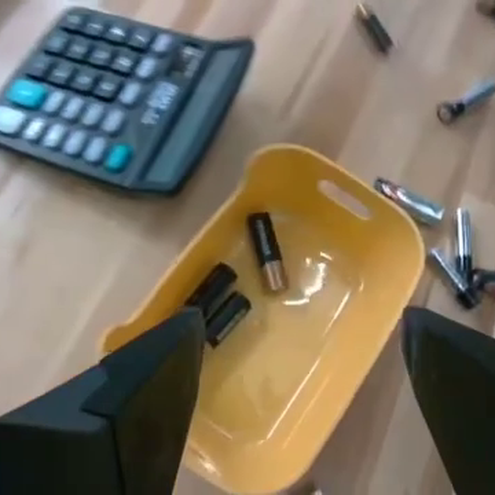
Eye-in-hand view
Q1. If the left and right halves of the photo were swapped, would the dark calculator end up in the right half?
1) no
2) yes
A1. 2) yes

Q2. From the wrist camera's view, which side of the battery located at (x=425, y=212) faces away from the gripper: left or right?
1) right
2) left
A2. 1) right

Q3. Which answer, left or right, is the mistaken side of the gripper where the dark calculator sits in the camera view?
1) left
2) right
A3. 2) right

